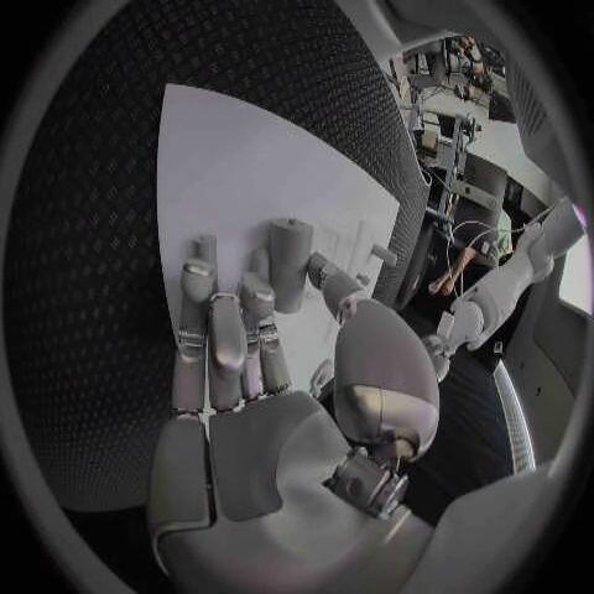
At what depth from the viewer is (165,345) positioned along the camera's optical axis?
11.1cm

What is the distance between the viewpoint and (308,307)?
208 millimetres

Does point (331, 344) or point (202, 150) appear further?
point (331, 344)

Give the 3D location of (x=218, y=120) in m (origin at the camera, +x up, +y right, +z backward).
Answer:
(0.085, -0.045, -0.074)

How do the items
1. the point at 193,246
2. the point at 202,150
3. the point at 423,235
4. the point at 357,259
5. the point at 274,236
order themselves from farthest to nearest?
the point at 423,235 → the point at 357,259 → the point at 274,236 → the point at 193,246 → the point at 202,150

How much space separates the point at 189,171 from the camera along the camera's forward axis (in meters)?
0.077

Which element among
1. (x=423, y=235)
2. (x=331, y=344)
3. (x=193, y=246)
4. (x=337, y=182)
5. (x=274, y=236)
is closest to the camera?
(x=193, y=246)

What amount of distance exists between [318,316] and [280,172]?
0.163 meters

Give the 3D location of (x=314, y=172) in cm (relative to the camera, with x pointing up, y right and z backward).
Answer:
(8.9, 2.1, -13.4)

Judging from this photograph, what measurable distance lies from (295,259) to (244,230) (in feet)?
0.137

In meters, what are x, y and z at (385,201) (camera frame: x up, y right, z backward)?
(0.127, 0.157, -0.238)

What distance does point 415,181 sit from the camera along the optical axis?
31.6 centimetres

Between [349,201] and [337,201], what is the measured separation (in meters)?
0.024

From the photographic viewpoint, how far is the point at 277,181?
11.7 centimetres

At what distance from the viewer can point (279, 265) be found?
12.8 centimetres

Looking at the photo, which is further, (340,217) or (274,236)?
(340,217)

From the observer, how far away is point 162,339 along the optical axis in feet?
0.354

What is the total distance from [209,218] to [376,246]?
0.244 m

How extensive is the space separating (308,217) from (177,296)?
124 millimetres

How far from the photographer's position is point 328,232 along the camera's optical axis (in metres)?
0.176

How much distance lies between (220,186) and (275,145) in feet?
0.155

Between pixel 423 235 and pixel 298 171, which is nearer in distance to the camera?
pixel 298 171

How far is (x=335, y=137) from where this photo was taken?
0.134 metres
